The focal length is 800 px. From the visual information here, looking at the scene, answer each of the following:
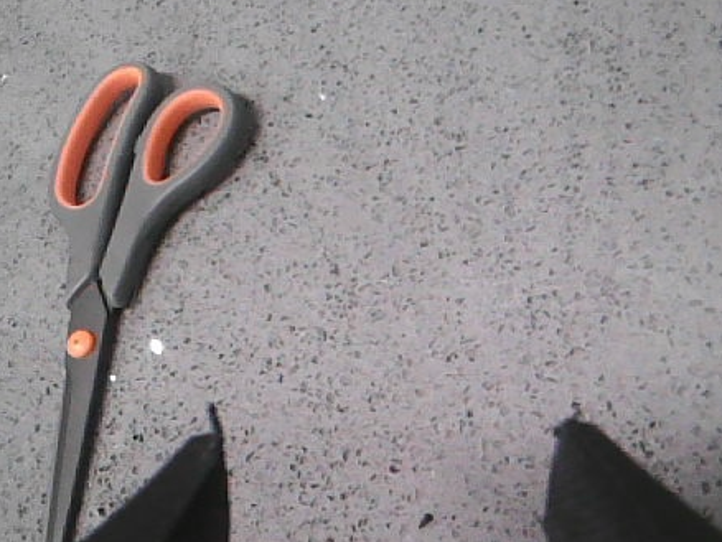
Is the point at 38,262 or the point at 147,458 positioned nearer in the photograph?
the point at 147,458

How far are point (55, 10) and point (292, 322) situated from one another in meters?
0.22

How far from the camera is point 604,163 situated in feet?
0.84

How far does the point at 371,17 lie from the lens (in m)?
0.32

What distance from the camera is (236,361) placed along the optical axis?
26.8cm

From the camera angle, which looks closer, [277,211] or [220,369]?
[220,369]

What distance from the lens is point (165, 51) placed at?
34.8cm

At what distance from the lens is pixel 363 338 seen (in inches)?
10.09

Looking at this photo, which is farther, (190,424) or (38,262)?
(38,262)

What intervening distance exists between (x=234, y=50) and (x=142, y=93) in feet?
0.14

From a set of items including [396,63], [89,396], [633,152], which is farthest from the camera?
[396,63]

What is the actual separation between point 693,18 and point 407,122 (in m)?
0.10

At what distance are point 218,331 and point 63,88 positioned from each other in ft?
0.50

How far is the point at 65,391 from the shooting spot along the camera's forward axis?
0.916 ft

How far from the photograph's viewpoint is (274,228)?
288mm

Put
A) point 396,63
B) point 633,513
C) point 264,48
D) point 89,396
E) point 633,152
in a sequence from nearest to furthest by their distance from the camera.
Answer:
point 633,513 → point 633,152 → point 89,396 → point 396,63 → point 264,48

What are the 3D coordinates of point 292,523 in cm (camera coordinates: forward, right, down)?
(23.7, -2.0, 7.3)

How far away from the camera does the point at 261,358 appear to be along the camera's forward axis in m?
0.27

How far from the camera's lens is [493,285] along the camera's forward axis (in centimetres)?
25.0

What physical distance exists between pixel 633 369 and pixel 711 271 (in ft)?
0.12

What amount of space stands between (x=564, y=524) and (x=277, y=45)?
0.26 metres

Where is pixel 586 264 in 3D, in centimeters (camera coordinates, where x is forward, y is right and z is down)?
(24.2, 6.8, -0.2)

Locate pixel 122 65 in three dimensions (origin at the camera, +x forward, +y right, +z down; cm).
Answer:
(33.1, -9.6, -8.3)
